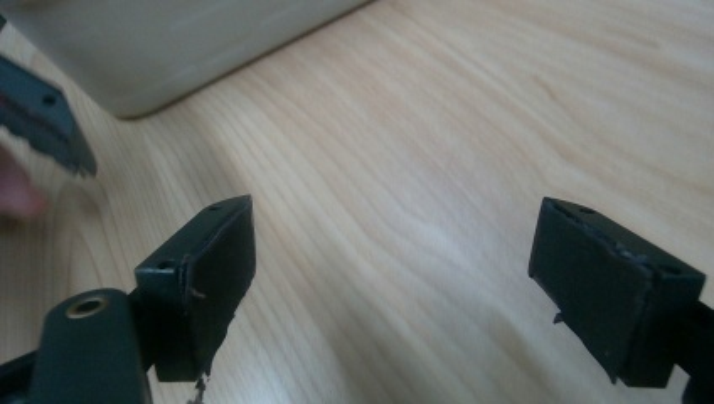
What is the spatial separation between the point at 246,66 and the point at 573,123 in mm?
185

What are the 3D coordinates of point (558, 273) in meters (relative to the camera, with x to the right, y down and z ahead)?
(0.047, 0.017, 0.085)

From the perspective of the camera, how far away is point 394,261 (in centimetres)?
13.7

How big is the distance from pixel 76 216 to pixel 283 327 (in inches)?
4.99

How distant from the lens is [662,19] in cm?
19.2

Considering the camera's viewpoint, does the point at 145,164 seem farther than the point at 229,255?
Yes

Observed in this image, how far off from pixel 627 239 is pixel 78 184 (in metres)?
0.232

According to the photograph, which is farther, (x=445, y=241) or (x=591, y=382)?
(x=445, y=241)

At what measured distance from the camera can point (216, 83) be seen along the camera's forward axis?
0.732ft

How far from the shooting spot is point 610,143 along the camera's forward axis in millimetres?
152

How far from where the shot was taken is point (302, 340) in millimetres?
125

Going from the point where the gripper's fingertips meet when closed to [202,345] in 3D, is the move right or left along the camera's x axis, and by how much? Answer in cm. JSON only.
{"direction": "left", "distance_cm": 3.8}

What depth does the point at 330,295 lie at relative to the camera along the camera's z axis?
133mm

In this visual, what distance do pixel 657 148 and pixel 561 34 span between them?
0.287 feet

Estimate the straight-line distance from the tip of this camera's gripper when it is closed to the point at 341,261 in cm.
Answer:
3.6

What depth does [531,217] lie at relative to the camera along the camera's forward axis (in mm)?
138

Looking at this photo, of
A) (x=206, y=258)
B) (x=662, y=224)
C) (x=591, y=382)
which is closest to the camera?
(x=206, y=258)

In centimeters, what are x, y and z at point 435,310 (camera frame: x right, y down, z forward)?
(2.7, 3.7, 12.4)

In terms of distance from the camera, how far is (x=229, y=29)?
205 mm

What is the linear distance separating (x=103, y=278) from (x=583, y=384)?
18.0 cm

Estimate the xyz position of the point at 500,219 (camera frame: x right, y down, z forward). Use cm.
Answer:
(5.5, 0.7, 13.9)

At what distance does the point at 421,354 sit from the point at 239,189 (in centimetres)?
10.7

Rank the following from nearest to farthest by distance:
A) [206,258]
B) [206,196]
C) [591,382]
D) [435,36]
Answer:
[206,258]
[591,382]
[206,196]
[435,36]

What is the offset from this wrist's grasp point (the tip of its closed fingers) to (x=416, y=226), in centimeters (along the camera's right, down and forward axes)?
(1.5, 0.3, 3.1)

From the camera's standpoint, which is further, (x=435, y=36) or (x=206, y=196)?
(x=435, y=36)

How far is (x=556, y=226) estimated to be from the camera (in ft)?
0.281

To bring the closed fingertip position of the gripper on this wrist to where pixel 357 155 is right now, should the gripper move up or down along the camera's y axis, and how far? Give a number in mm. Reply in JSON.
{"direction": "up", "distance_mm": 28}
